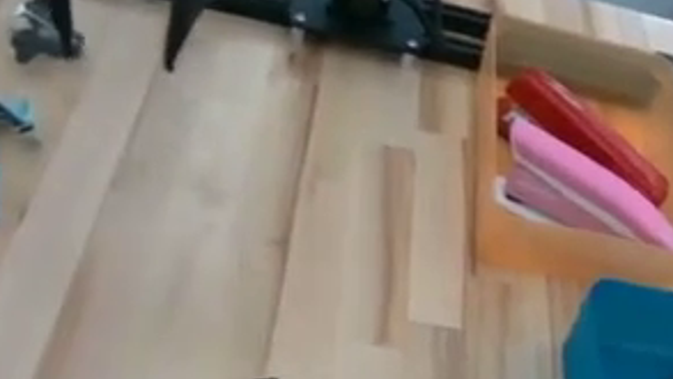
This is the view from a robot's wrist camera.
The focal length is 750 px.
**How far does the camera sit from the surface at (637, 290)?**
50.9 cm

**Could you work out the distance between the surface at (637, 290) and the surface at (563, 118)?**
18.6 cm

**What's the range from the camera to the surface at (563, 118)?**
63.9 cm

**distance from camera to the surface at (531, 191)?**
59.1 cm

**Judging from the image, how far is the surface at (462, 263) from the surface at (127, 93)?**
30.9 cm

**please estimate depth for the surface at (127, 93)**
64.6 cm

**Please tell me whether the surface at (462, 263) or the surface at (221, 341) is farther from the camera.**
the surface at (462, 263)

